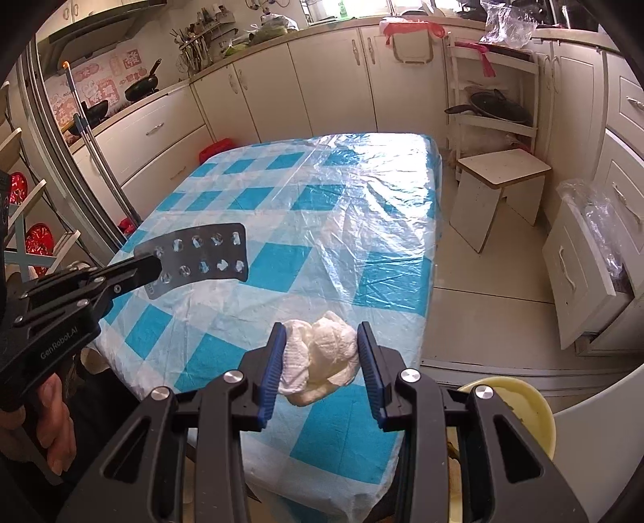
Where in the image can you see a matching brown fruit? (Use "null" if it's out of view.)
null
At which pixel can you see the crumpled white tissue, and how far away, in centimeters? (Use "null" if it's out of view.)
x=322, y=358, 10.8 centimetres
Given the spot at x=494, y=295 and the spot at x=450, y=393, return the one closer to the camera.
spot at x=450, y=393
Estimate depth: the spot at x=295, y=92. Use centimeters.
105.8
